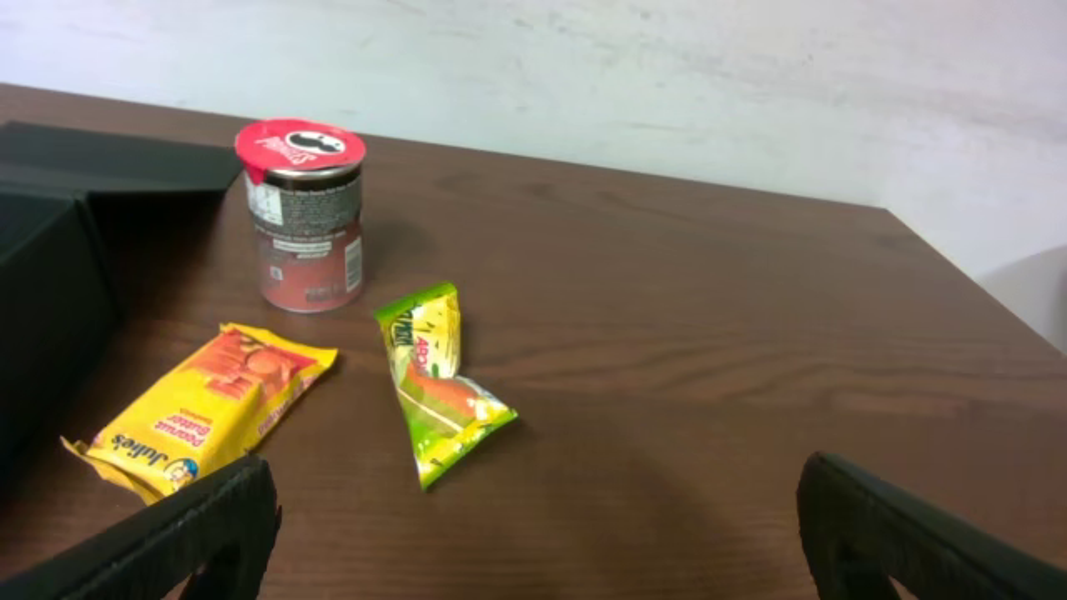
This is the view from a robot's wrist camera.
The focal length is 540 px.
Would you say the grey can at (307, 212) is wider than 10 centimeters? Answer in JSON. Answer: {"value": false}
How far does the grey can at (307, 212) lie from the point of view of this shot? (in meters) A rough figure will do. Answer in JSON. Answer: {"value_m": 0.30}
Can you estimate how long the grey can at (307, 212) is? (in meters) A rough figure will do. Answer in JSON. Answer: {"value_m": 0.12}
